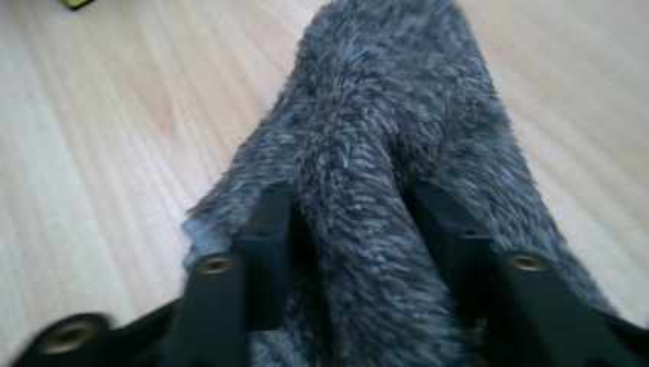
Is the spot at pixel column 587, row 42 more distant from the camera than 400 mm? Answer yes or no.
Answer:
no
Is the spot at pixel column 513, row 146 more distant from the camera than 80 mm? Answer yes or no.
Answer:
yes
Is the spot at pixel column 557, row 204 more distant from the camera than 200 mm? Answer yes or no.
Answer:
no
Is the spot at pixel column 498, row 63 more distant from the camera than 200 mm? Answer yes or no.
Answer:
no
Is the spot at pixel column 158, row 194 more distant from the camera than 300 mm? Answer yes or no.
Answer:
no
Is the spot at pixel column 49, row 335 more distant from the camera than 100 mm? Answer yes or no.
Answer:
no
